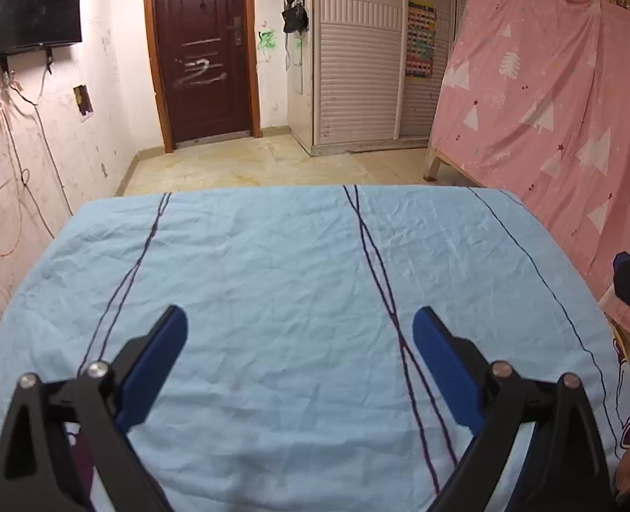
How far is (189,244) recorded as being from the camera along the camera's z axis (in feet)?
0.763

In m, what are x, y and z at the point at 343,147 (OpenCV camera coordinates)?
(0.228, -0.846, 2.130)

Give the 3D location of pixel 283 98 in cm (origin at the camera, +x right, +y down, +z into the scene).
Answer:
(-27.2, -139.7, 226.2)

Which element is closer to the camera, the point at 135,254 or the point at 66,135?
the point at 135,254

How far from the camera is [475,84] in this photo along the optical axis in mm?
1246

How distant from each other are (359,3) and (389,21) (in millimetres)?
279

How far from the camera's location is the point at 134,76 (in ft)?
5.400

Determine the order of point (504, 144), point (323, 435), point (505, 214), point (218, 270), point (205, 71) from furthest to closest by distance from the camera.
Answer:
point (205, 71), point (504, 144), point (505, 214), point (218, 270), point (323, 435)

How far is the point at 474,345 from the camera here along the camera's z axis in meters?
0.083

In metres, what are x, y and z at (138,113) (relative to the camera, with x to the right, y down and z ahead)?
(-1.496, -1.189, 1.881)

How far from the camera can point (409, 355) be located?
16.5cm

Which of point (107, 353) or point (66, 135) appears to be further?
point (66, 135)

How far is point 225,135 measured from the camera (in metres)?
2.343

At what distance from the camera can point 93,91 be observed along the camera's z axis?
46.06 inches

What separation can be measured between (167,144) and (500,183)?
2.534 m

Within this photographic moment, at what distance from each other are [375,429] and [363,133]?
7.471 feet

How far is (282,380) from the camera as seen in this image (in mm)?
152

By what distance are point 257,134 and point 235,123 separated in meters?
0.232

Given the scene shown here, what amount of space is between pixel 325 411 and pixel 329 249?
131mm

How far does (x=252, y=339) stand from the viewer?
0.171 meters

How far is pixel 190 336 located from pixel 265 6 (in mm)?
2521

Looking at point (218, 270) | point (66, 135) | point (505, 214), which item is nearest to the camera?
point (218, 270)

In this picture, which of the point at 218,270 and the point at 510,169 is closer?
the point at 218,270
